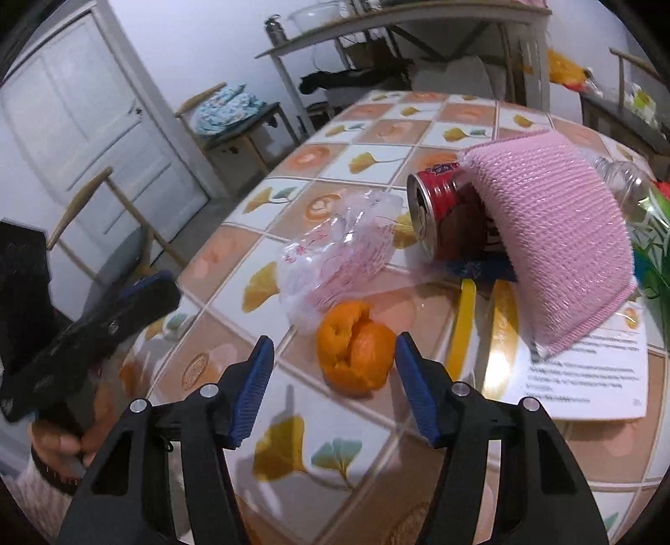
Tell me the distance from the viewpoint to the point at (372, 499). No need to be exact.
100 millimetres.
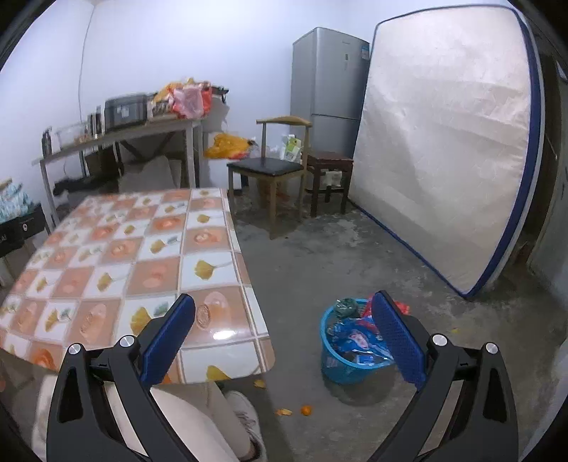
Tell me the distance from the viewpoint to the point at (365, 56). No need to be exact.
1462 millimetres.
